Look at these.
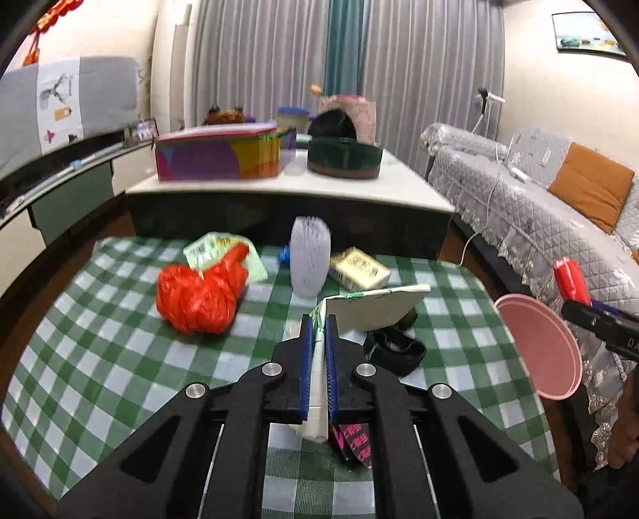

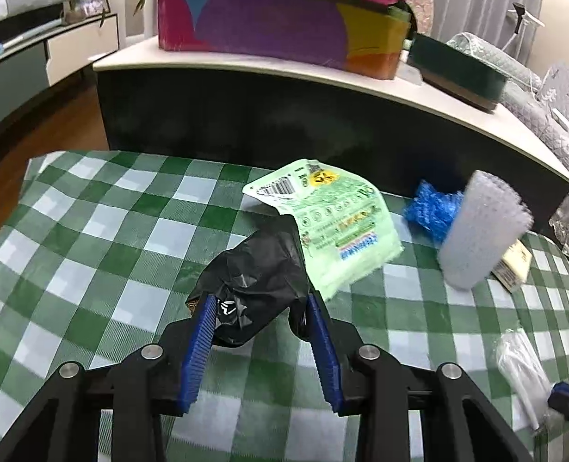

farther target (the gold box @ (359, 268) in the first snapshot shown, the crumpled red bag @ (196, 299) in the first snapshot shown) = the gold box
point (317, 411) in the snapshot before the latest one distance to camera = 82 mm
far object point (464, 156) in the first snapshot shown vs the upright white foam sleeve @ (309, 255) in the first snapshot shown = point (464, 156) in the first snapshot shown
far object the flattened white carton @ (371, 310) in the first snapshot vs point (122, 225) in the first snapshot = point (122, 225) in the first snapshot
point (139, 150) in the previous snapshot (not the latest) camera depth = 1151 mm
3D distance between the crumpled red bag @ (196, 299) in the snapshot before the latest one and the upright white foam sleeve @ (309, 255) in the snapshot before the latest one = 136 mm
